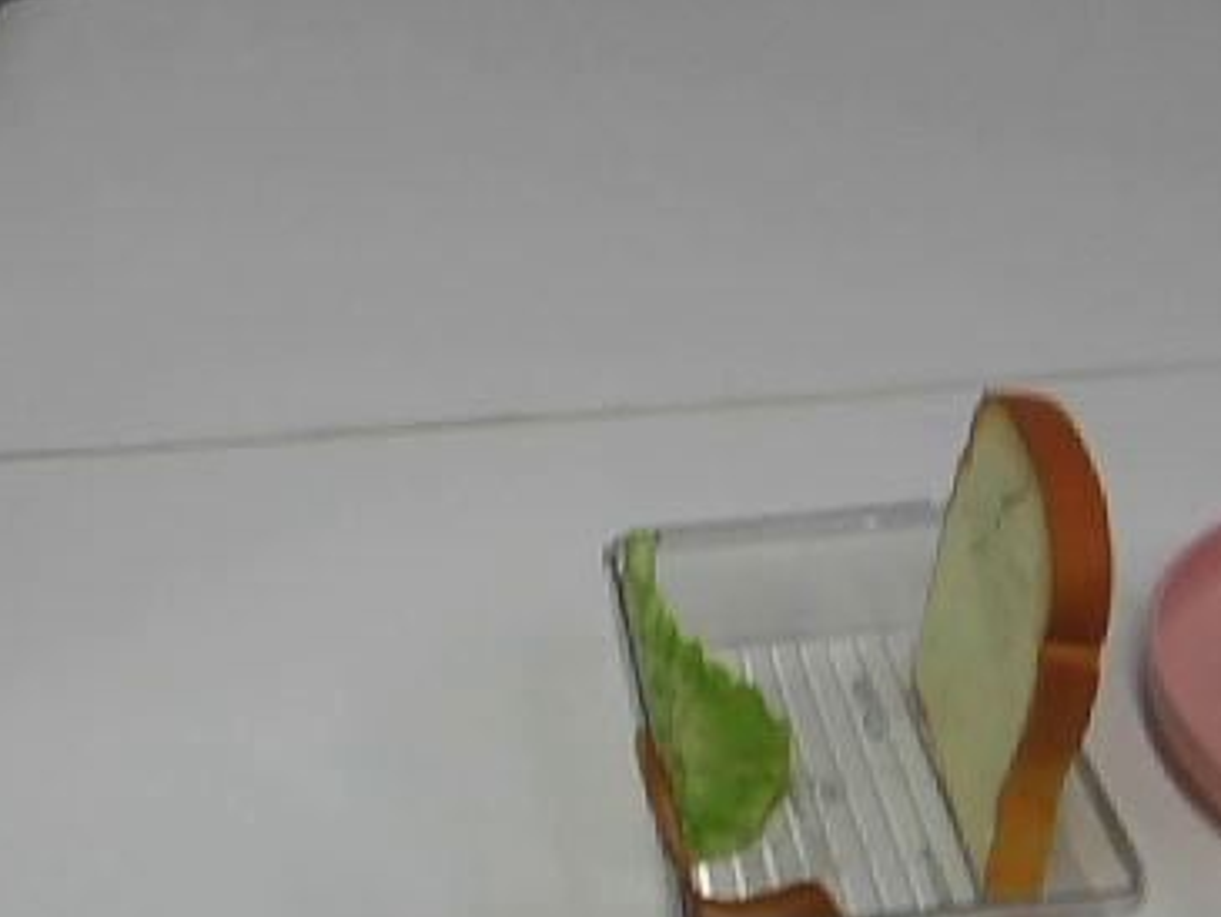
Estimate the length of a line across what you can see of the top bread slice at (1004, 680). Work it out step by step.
True size ≈ 14.3 cm
Opposite edges: (969, 852), (1061, 410)
Size in pixels = √((1061 − 969)² + (852 − 410)²) = 451 px
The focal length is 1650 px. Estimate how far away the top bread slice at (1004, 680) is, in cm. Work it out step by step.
Distance from the camera = focal length × true size ÷ size in pixels = 1650 × 14.3 ÷ 451 = 52.3 cm
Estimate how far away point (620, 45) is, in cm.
107.8
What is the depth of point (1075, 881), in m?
0.502
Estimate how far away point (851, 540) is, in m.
0.599
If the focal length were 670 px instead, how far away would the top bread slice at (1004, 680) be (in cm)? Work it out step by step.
Distance from the camera = focal length × true size ÷ size in pixels = 670 × 14.3 ÷ 451 = 21.2 cm
